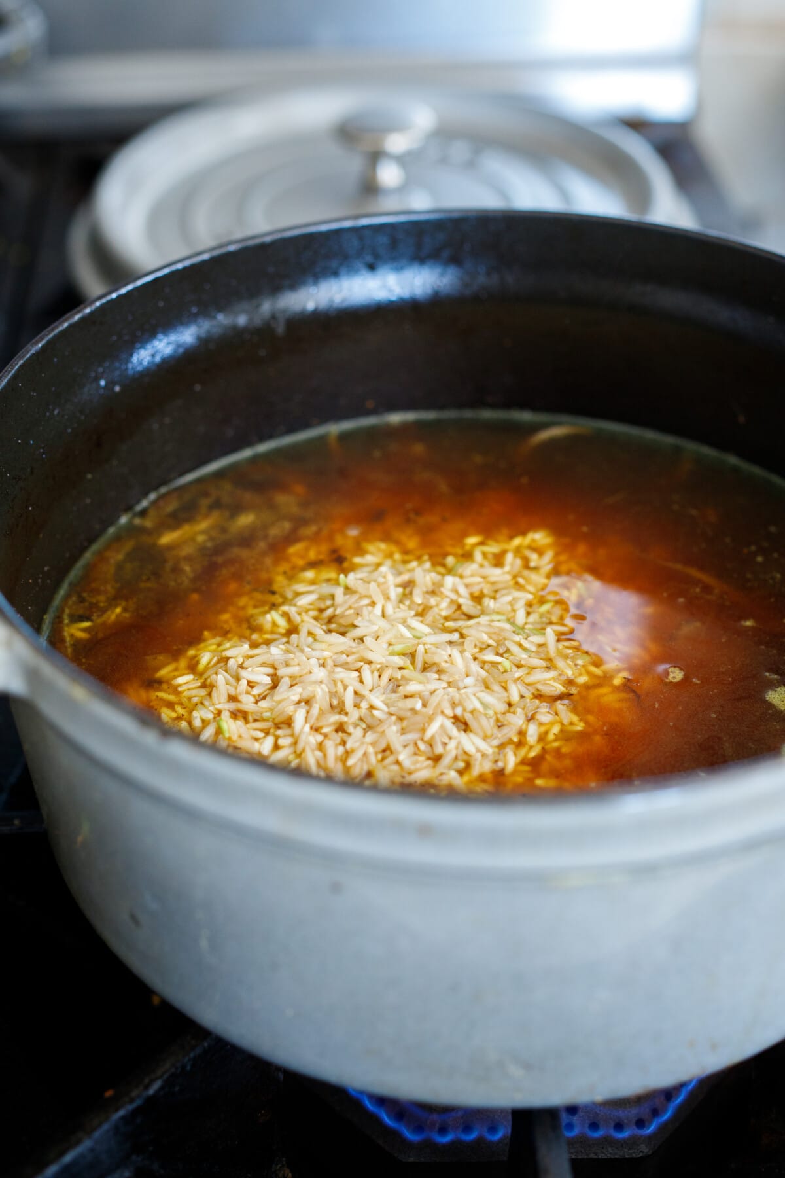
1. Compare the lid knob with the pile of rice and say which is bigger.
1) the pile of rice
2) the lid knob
1
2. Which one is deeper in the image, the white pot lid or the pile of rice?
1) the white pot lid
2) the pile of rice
1
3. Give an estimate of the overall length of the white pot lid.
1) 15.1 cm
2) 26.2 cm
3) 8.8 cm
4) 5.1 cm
2
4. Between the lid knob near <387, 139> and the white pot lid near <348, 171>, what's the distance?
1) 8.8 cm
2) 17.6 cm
1
